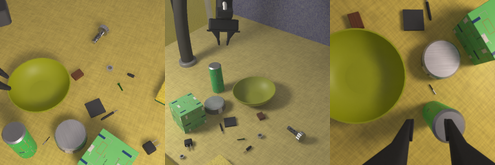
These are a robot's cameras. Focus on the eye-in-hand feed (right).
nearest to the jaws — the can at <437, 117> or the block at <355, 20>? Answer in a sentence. The jaws are nearer to one of the can at <437, 117> and the block at <355, 20>, namely the can.
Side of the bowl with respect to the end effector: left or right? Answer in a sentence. Horizontally, the bowl is offset from the gripper to the left.
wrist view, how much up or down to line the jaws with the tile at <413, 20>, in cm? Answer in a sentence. The vertical component of the tile at <413, 20>'s offset from the gripper axis, in the wrist image, is 3.3cm up.
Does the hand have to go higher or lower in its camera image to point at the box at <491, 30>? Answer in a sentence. In image space, the end effector points at the box at <491, 30> after moving up.
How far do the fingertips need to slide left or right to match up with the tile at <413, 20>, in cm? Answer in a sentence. I need to move sideways to line up with the tile at <413, 20>, and the move is 3.4cm to the left.
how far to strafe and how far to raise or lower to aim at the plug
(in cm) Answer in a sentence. To point right at the plug, I need to shift 0.0cm to the left and 5.1cm up.
